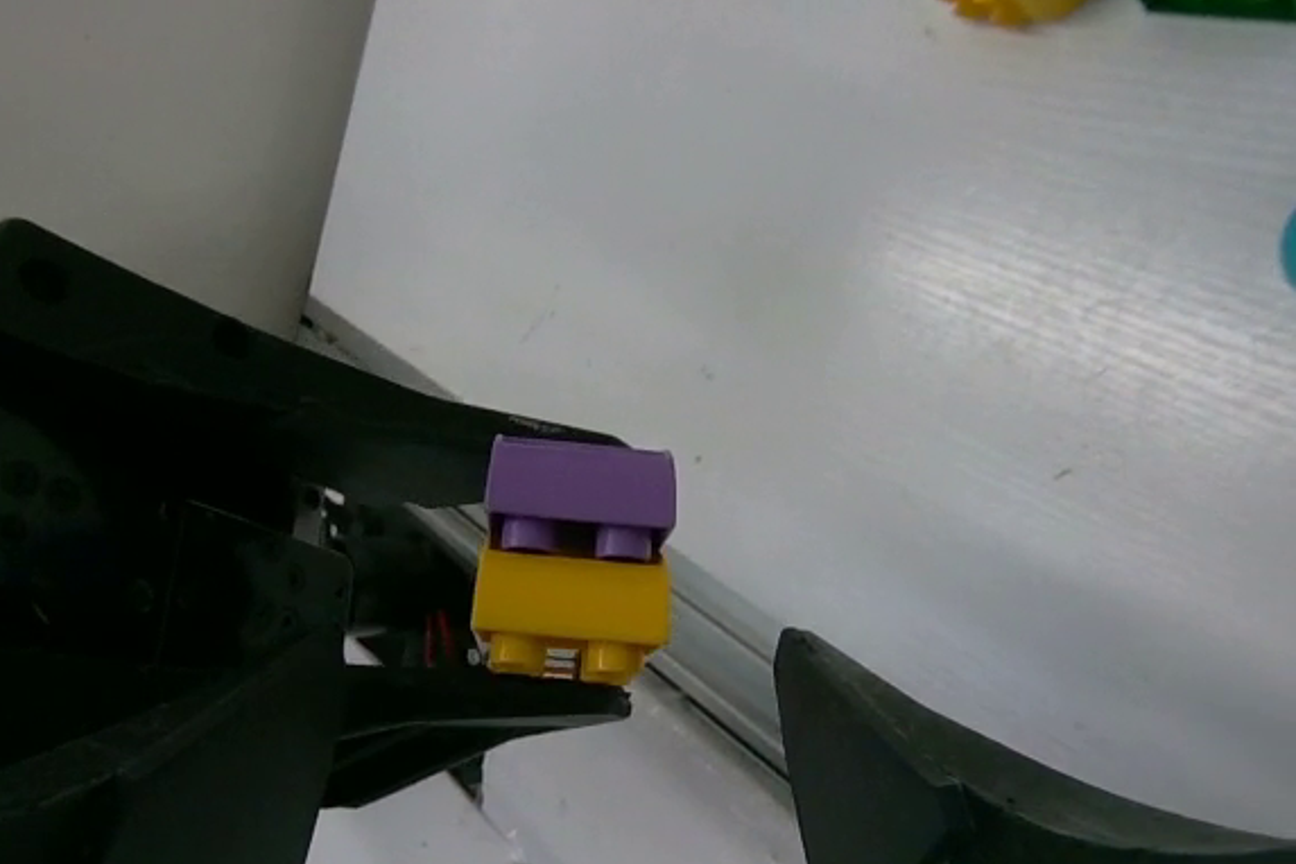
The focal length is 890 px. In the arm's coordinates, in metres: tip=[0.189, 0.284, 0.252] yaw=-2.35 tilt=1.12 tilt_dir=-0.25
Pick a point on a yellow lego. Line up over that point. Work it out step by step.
Yellow lego: at (550, 614)
Where the gripper would land: (1063, 599)
Gap right in the image ≈ 0.001 m
Gap up in the image ≈ 0.006 m
Image right, in the arm's axes = (cos(yaw), sin(yaw)) = (cos(-2.35), sin(-2.35)) = (-0.703, -0.711)
Image up, in the arm's axes = (-sin(yaw), cos(yaw)) = (0.711, -0.703)
Move = gap right * image right + gap up * image up = 0.001 * (-0.703, -0.711) + 0.006 * (0.711, -0.703) = (0.004, -0.005) m
Target = tip + move = (0.189, 0.284) + (0.004, -0.005) = (0.193, 0.279) m
Distance to move = sqrt(0.004^2 + (-0.005)^2) = 0.006 m
Lined up before the move (within 0.02 m)? 0.006 < 0.02, so yes
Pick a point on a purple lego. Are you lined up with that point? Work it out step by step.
Purple lego: at (595, 500)
Where the gripper would land: (1063, 599)
Gap right in the image ≈ 0.004 m
Gap up in the image ≈ 0.025 m
Image right, in the arm's axes = (cos(yaw), sin(yaw)) = (cos(-2.35), sin(-2.35)) = (-0.703, -0.711)
Image up, in the arm's axes = (-sin(yaw), cos(yaw)) = (0.711, -0.703)
Move = gap right * image right + gap up * image up = 0.004 * (-0.703, -0.711) + 0.025 * (0.711, -0.703) = (0.015, -0.020) m
Target = tip + move = (0.189, 0.284) + (0.015, -0.020) = (0.204, 0.264) m
Distance to move = sqrt(0.015^2 + (-0.020)^2) = 0.025 m
Lined up (within 0.02 m)? 0.025 >= 0.02, so no
